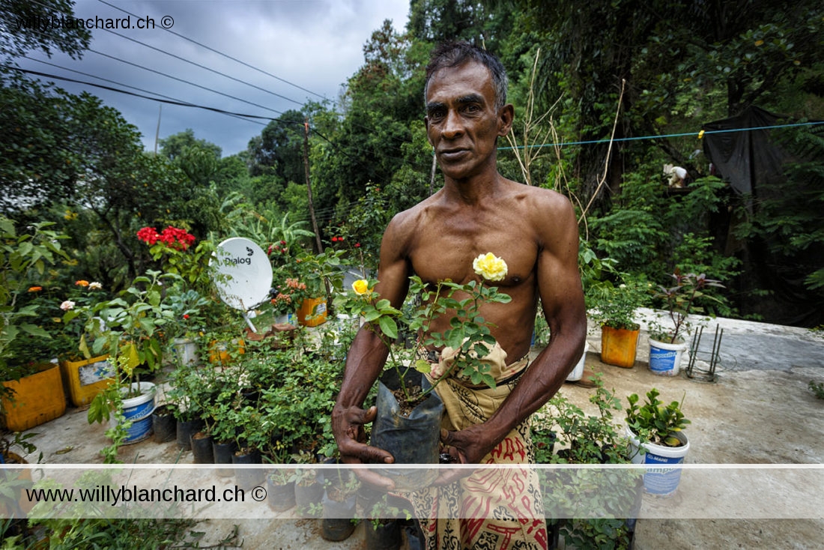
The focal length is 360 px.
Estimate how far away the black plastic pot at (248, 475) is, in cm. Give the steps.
Endpoints: (246, 453), (252, 488)
Actual size ~ 24.9 cm
Size in pixels = sqrt((252 - 246)**2 + (488 - 453)**2) = 36 px
Distance from the camera = focal length * actual size / size in pixels = 360 * 24.9 / 36 = 249.0 cm
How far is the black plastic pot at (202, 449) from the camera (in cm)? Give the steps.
Endpoints: (202, 432), (202, 463)
Actual size ~ 24.8 cm
Size in pixels = 463 - 432 = 31 px
Distance from the camera = focal length * actual size / size in pixels = 360 * 24.8 / 31 = 288.0 cm
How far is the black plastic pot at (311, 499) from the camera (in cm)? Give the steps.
Endpoints: (314, 482), (313, 517)
Actual size ~ 22.5 cm
Size in pixels = sqrt((314 - 313)**2 + (517 - 482)**2) = 35 px
Distance from the camera = focal length * actual size / size in pixels = 360 * 22.5 / 35 = 231.4 cm
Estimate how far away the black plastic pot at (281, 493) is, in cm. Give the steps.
Endpoints: (268, 479), (294, 506)
Actual size ~ 24.7 cm
Size in pixels = sqrt((294 - 268)**2 + (506 - 479)**2) = 37 px
Distance from the camera = focal length * actual size / size in pixels = 360 * 24.7 / 37 = 240.3 cm
